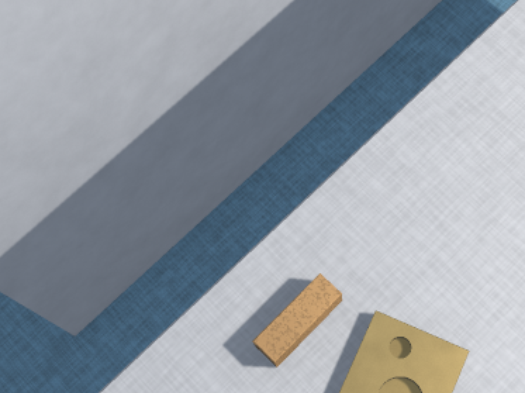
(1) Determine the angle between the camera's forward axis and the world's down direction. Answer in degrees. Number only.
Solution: 20
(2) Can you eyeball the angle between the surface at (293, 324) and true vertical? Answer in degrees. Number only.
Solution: 90
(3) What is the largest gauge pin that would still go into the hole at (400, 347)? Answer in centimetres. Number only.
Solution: 1.7
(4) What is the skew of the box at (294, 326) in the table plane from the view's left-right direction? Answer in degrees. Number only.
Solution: 45
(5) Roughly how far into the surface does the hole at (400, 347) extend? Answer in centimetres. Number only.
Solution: 0.8
